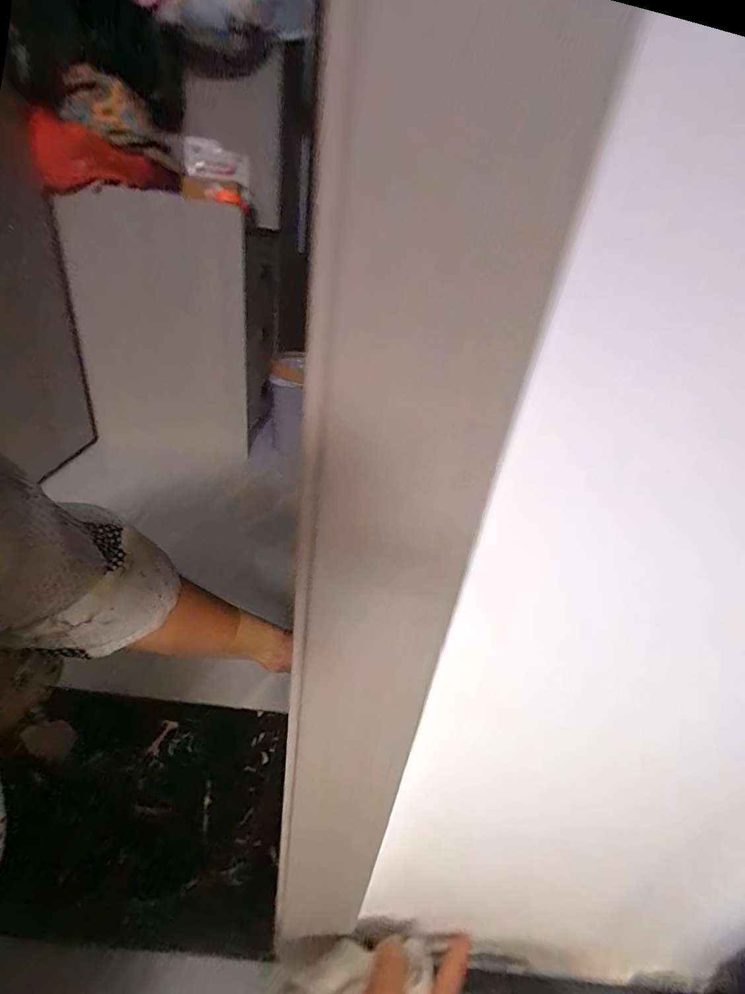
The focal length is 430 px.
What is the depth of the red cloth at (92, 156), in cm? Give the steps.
Endpoints: (26, 131), (180, 189)
Physical size ≈ 38.8 cm
Size in pixels = √((180 − 26)² + (189 − 131)²) = 165 px
Distance = focal length × physical size ÷ size in pixels = 430 × 38.8 ÷ 165 = 101.1 cm
